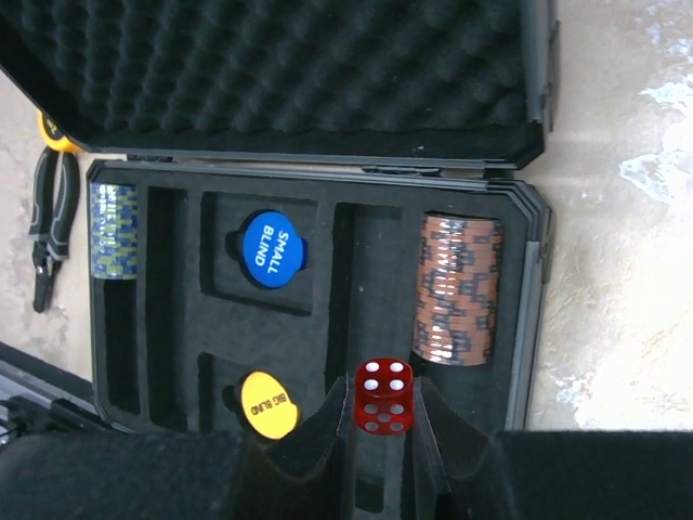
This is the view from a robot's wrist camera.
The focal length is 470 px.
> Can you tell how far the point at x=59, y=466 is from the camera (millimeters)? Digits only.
34
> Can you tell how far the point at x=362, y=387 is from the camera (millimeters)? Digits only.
131
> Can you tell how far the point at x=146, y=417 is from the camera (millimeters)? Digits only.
367
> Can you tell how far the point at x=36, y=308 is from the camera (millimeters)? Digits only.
522
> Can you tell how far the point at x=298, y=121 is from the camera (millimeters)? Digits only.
265
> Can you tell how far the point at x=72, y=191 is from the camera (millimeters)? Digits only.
466
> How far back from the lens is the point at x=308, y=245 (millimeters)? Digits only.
295
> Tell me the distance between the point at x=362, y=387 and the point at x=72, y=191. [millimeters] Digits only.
436
